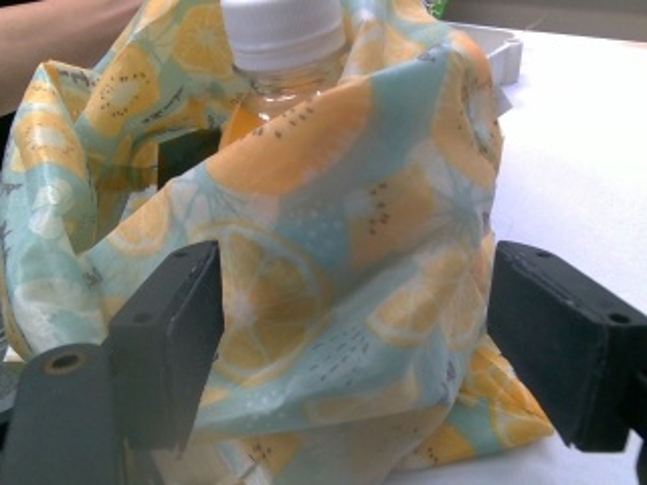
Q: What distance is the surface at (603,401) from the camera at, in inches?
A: About 2.8 inches from the camera.
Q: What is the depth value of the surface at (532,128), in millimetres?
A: It's about 349 millimetres away.
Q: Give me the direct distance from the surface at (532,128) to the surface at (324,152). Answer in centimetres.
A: It comes to 29.9 centimetres.
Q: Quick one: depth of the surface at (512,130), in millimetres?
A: About 351 millimetres.
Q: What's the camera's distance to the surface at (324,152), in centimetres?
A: I'd estimate 10.9 centimetres.
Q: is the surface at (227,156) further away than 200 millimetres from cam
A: Nope.
